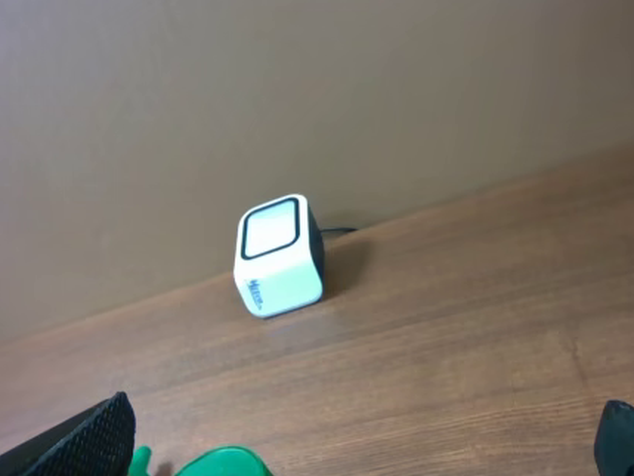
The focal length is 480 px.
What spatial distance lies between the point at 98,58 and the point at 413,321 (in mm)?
474

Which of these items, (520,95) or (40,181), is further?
(40,181)

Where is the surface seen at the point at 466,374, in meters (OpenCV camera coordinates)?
(0.109, 0.100, 0.338)

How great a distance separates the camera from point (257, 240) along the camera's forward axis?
1.802 feet

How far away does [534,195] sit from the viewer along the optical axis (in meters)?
0.53

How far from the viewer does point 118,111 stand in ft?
2.02

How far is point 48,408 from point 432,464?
469mm

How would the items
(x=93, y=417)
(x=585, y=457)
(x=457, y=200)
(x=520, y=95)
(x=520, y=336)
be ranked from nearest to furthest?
(x=93, y=417) < (x=585, y=457) < (x=520, y=336) < (x=520, y=95) < (x=457, y=200)

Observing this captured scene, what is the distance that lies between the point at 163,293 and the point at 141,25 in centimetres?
36.3

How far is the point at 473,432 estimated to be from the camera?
0.29 meters

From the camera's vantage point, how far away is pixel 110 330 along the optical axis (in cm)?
69.2

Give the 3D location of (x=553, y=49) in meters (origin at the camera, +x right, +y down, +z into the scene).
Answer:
(0.263, -0.210, 0.510)

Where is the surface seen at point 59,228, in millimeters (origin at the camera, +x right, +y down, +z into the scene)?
(-357, -13, 708)

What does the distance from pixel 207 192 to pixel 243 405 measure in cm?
31.9

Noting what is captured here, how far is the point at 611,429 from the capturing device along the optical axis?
8.4 centimetres

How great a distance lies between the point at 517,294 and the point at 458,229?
15.1cm

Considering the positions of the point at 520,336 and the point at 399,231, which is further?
the point at 399,231

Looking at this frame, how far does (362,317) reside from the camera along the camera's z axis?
1.504ft

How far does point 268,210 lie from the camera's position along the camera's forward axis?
0.58m

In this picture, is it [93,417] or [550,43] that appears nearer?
[93,417]

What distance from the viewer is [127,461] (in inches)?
3.84

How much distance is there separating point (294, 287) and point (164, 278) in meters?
0.29

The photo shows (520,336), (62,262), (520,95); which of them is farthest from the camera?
(62,262)
